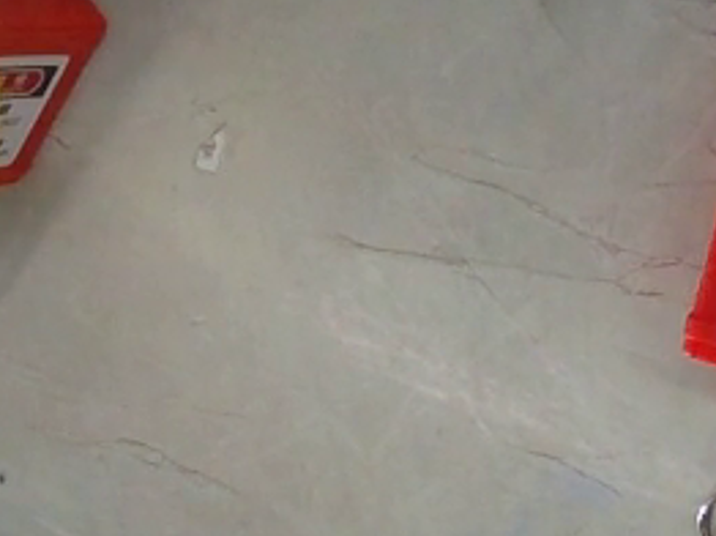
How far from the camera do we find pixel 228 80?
0.207 meters

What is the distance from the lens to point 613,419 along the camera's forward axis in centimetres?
18.3

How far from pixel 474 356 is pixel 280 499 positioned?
0.187ft

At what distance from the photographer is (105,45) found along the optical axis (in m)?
0.220

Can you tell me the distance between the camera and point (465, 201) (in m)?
0.189

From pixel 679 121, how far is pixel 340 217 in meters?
0.064

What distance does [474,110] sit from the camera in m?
0.185

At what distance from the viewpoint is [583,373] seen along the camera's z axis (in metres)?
0.184

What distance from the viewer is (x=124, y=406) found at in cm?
23.8

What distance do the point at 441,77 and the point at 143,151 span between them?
6.8 centimetres

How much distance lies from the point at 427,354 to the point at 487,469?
2.4 cm

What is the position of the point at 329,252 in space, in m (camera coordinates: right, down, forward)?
(-0.005, -0.003, 0.204)

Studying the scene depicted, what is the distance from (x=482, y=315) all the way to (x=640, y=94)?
0.153ft

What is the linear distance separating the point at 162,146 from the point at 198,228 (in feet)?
0.059

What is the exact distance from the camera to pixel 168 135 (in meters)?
0.217

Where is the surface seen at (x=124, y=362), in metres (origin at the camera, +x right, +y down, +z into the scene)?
(-0.051, 0.021, 0.235)

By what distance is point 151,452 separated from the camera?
0.237 metres

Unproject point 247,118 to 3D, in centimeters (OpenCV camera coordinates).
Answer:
(-2.1, -2.8, 20.7)
